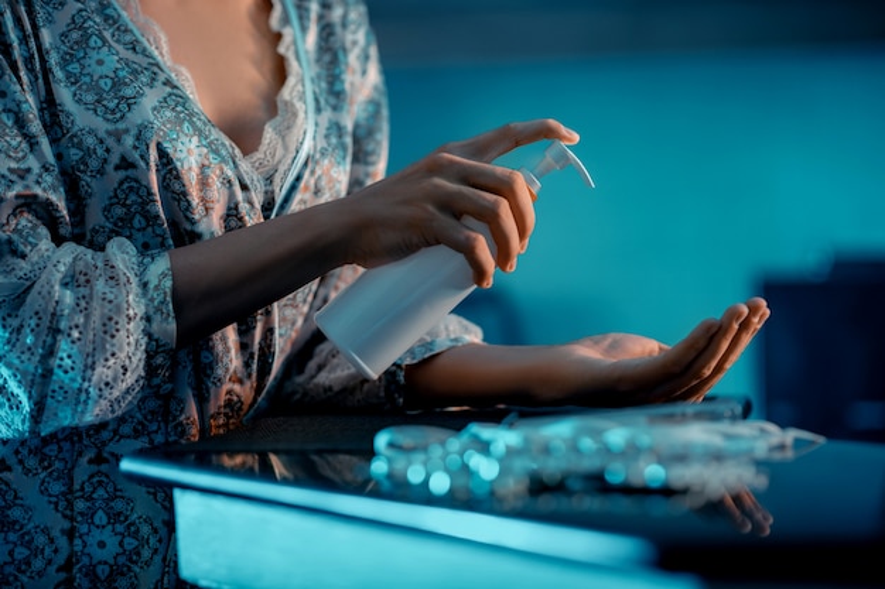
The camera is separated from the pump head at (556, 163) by 45 in.
